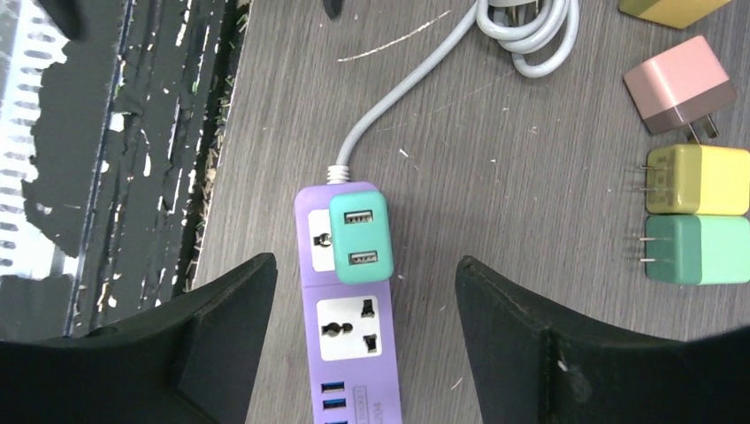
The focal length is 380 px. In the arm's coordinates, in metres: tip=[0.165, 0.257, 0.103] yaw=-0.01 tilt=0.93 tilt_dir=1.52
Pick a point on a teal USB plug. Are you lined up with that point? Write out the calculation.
Teal USB plug: at (357, 209)
Going straight down, the gripper lands at: (361, 260)
Gap right in the picture ≈ -0.001 m
Gap up in the picture ≈ 0.022 m
Picture right, in the arm's axes = (cos(yaw), sin(yaw)) = (cos(-0.01), sin(-0.01)) = (1.000, -0.010)
Picture up, in the arm's axes = (-sin(yaw), cos(yaw)) = (0.010, 1.000)
Move = gap right × picture right + gap up × picture up = -0.001 × (1.000, -0.010) + 0.022 × (0.010, 1.000) = (-0.001, 0.022) m
Goal = tip + move = (0.165, 0.257) + (-0.001, 0.022) = (0.164, 0.279) m
Length of the move = √((-0.001)² + 0.022²) = 0.022 m
Lined up (within 0.02 m)? 0.022 ≥ 0.02, so no
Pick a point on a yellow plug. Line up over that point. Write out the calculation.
Yellow plug: at (696, 172)
Going straight down, the gripper lands at: (361, 260)
Gap right in the picture ≈ 0.196 m
Gap up in the picture ≈ 0.046 m
Picture right, in the arm's axes = (cos(yaw), sin(yaw)) = (cos(-0.01), sin(-0.01)) = (1.000, -0.010)
Picture up, in the arm's axes = (-sin(yaw), cos(yaw)) = (0.010, 1.000)
Move = gap right × picture right + gap up × picture up = 0.196 × (1.000, -0.010) + 0.046 × (0.010, 1.000) = (0.196, 0.044) m
Goal = tip + move = (0.165, 0.257) + (0.196, 0.044) = (0.361, 0.301) m
Length of the move = √(0.196² + 0.044²) = 0.201 m
Lined up to begin with (within 0.02 m)? 0.201 ≥ 0.02, so no
